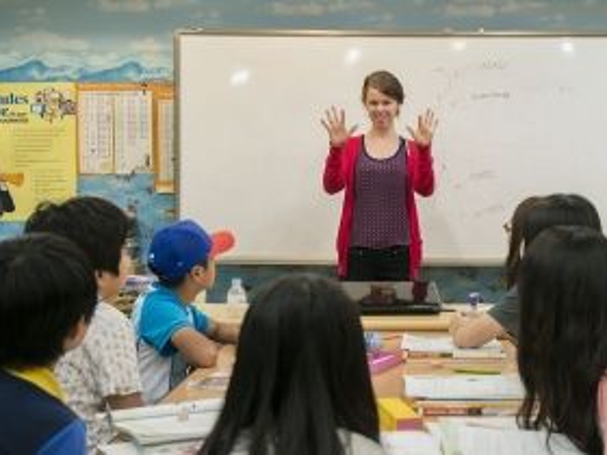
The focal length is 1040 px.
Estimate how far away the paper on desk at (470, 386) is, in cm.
230.7
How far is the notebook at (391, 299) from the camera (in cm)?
337.0
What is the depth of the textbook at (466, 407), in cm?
215.6
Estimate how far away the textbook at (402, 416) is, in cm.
199.7
